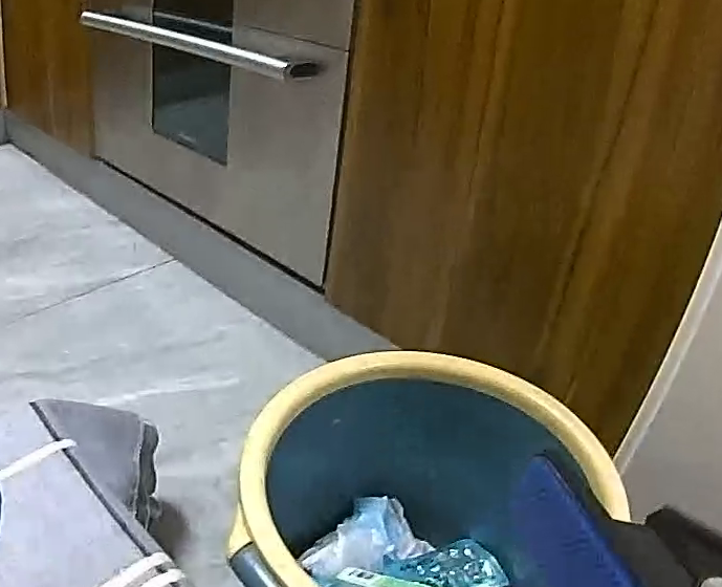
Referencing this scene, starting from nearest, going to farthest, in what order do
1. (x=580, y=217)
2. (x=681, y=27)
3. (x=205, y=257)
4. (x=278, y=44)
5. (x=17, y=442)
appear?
(x=17, y=442) → (x=681, y=27) → (x=580, y=217) → (x=278, y=44) → (x=205, y=257)

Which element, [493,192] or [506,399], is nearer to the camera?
[506,399]

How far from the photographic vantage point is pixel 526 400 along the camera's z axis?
0.486 metres

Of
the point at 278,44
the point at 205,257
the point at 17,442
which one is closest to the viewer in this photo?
the point at 17,442

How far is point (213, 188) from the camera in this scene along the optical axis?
93.2 cm

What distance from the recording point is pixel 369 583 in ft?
1.491

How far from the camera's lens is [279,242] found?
0.877 meters

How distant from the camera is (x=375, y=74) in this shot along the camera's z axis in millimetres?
676

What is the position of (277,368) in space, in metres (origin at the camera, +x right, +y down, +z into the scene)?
(-0.113, 0.102, 0.875)

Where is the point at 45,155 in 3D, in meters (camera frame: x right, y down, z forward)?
(-0.694, -0.310, 1.295)

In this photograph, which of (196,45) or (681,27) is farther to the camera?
(196,45)

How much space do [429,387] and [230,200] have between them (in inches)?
20.38

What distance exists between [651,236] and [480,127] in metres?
0.198

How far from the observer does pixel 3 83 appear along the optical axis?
133.2 centimetres

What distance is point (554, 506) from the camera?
104mm

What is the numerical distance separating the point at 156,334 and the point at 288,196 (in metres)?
0.278

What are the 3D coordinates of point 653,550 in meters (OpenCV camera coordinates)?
(0.046, 0.038, 0.086)

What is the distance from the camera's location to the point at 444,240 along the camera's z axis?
69.6 cm

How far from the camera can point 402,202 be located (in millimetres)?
714

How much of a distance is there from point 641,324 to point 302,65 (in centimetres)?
46.2

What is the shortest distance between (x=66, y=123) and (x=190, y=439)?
78.3cm

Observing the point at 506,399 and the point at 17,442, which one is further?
the point at 506,399

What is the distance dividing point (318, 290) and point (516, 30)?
43.8cm
